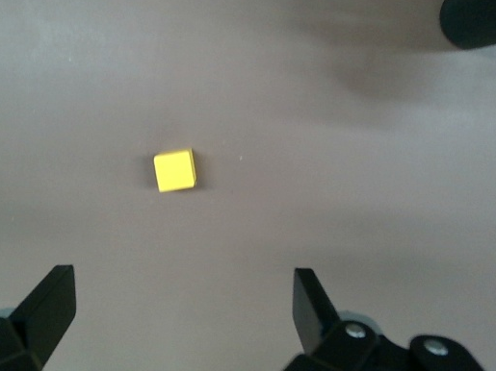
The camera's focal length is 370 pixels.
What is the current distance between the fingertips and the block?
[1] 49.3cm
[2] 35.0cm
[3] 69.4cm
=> [2]
